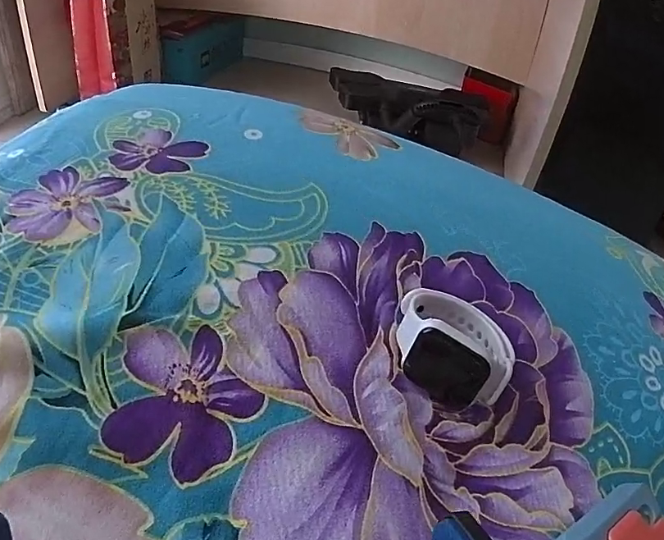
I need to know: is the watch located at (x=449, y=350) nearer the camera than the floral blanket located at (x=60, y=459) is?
no
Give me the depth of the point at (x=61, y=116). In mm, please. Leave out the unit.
368
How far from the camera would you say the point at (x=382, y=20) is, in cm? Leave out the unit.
125.6
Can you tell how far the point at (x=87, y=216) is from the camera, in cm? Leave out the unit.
26.7
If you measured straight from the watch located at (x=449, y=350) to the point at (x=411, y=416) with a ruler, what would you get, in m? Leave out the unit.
0.033
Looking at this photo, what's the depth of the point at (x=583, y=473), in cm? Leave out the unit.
20.7
